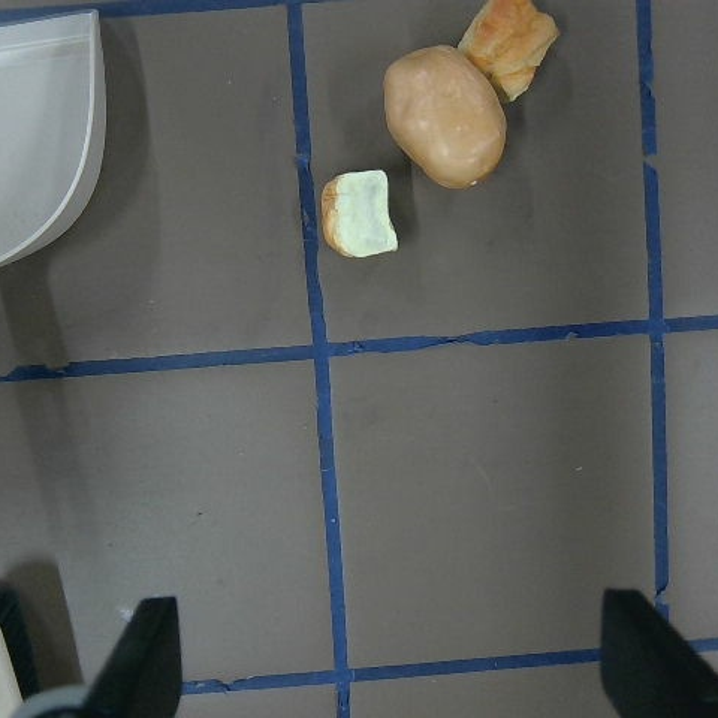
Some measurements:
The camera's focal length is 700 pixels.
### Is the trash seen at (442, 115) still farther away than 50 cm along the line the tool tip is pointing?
no

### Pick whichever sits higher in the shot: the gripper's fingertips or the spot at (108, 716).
the gripper's fingertips

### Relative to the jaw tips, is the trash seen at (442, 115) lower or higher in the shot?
higher

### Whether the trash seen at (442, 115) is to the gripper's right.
yes

